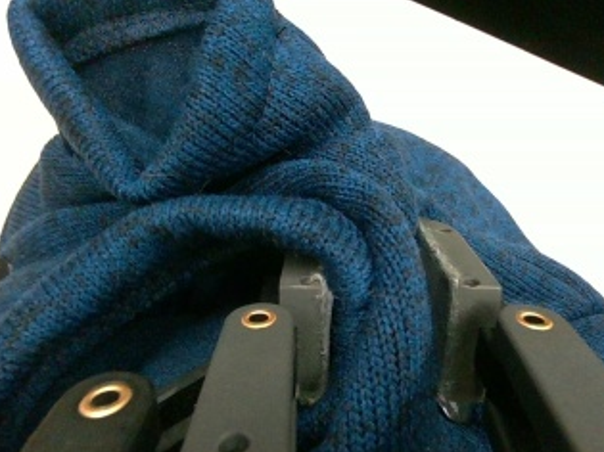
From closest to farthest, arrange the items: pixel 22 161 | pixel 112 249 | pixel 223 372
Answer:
pixel 223 372
pixel 112 249
pixel 22 161

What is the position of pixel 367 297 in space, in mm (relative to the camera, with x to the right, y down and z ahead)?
(12, 14, 78)

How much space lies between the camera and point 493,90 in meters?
0.253

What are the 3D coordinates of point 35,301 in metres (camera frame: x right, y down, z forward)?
(-0.047, 0.014, 0.077)

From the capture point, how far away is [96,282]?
0.078 metres

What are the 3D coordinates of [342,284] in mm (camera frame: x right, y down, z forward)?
(8, 11, 78)

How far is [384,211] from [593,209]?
0.641 ft

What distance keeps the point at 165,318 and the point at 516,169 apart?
0.205 m

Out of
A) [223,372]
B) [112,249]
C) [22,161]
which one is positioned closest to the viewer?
[223,372]

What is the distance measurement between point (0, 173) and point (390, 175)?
0.573 ft

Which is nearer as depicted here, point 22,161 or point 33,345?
point 33,345

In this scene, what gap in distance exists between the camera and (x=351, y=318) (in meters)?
0.078

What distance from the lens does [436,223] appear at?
0.099m

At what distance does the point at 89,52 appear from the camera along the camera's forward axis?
9.6 cm

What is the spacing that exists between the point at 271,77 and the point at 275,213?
0.091 feet

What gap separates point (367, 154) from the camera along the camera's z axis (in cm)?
9.0

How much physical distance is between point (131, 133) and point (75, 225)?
0.076 ft

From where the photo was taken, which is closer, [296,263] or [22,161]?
[296,263]

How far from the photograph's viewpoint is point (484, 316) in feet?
0.242

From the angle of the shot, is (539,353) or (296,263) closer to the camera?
(539,353)

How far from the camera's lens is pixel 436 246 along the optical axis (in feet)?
0.286

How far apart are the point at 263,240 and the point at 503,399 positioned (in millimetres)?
51

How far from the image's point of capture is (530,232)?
0.202 metres
